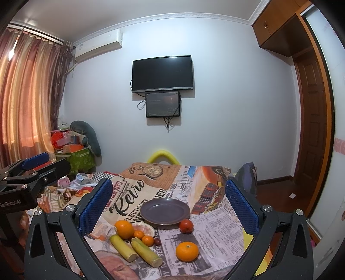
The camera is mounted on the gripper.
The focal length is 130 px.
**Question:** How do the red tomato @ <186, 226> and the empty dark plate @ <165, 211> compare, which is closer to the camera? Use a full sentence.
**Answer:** Out of the red tomato @ <186, 226> and the empty dark plate @ <165, 211>, closest to the camera is the red tomato.

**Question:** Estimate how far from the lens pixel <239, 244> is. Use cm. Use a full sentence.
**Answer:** The camera is separated from pixel <239, 244> by 27.2 centimetres.

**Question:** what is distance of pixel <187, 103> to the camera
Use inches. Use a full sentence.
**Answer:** In camera coordinates, pixel <187, 103> has a depth of 58.6 inches.

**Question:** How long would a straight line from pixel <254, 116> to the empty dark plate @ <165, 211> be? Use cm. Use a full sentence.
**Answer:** The vector from pixel <254, 116> to the empty dark plate @ <165, 211> has a length of 155.9 centimetres.

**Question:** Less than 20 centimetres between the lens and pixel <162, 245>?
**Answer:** No

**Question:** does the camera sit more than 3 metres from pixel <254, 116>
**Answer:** No

